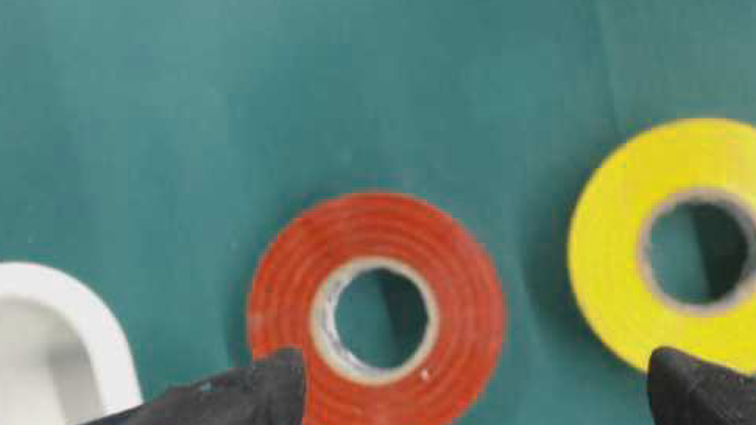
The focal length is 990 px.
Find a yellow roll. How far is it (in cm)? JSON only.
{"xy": [728, 164], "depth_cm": 28.1}
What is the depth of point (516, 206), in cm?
30.5
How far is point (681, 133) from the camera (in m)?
0.281
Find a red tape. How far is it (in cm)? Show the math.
Pixel: (354, 411)
Edge pixels: (304, 212), (453, 419)
Apparent size = √((453 - 304)² + (419 - 212)²) = 255 px
True size ≈ 7.5 cm
Distance = focal length · true size / apparent size = 990 · 7.5 / 255 = 29.1 cm
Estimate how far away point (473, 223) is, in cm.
30.6
